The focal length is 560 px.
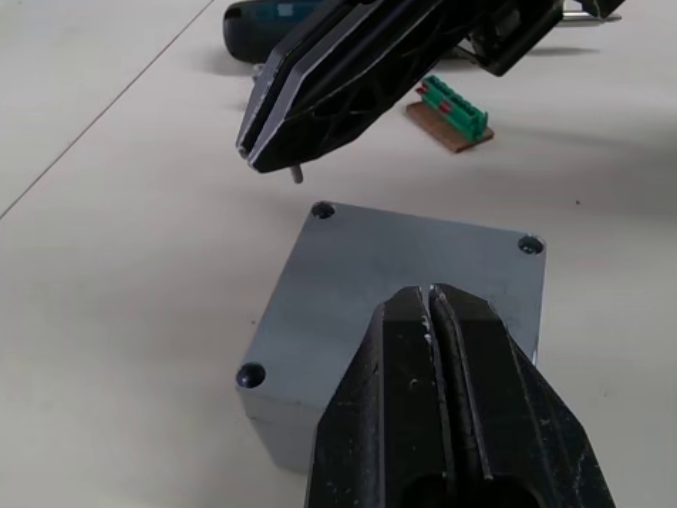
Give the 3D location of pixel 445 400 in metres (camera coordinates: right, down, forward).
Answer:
(0.013, 0.017, 0.065)

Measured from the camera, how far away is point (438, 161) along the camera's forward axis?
0.28 metres

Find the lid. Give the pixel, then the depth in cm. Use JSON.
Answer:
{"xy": [386, 249], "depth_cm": 17.2}

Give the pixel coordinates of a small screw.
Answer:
[296, 175]

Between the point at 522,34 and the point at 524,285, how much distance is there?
7.3 cm

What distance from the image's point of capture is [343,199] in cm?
26.8

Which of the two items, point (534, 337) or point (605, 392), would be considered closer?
point (534, 337)

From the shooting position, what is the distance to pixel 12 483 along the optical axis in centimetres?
19.0

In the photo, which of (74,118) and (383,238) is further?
(74,118)

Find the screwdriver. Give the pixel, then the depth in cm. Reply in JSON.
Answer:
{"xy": [273, 26], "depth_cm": 32.3}

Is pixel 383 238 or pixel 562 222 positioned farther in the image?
pixel 562 222

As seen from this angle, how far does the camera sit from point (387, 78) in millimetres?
150

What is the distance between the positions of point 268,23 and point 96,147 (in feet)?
0.39

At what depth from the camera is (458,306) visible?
0.08 m

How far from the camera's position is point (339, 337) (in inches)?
6.17

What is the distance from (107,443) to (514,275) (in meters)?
0.15

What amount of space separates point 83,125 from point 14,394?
16.6 centimetres

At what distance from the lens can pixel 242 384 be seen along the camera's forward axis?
0.15 m

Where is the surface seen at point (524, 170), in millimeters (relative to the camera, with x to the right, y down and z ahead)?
(94, -42, 275)

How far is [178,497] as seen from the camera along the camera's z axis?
18.2 centimetres
